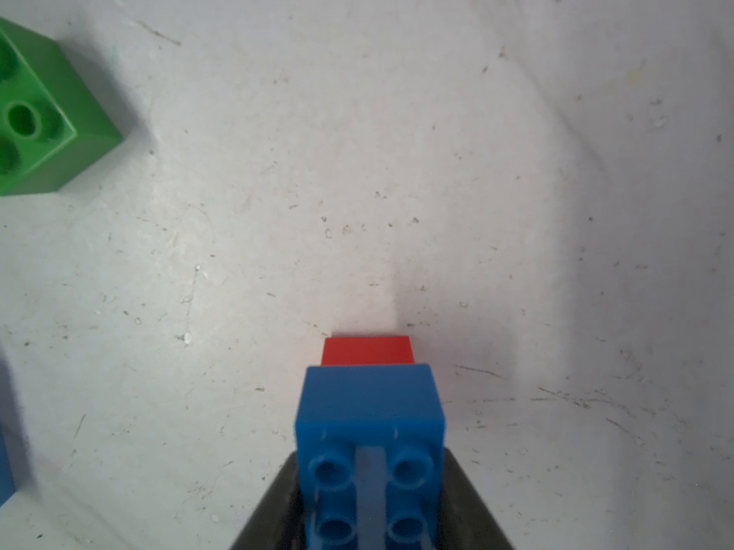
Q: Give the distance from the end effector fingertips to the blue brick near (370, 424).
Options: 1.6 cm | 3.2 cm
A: 3.2 cm
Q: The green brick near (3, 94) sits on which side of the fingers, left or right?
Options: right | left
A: left
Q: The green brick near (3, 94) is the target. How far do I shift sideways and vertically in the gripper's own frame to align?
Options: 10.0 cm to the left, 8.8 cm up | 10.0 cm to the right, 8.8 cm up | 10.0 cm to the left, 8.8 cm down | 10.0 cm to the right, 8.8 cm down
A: 10.0 cm to the left, 8.8 cm up
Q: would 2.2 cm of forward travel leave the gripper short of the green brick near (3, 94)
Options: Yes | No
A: Yes
